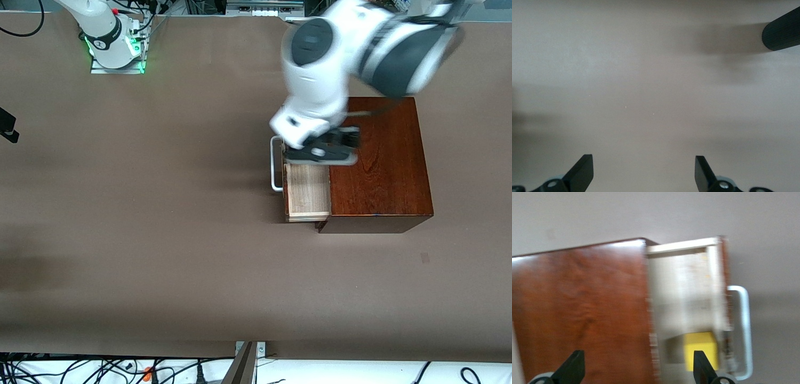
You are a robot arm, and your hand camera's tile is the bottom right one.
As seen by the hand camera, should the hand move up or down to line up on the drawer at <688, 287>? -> up
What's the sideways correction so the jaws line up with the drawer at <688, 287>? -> 3.0 inches to the right
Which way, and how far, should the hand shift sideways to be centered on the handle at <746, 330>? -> 9.5 inches to the right
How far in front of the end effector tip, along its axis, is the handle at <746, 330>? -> 10.9 inches
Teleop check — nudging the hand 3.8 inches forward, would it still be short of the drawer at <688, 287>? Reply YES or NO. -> YES
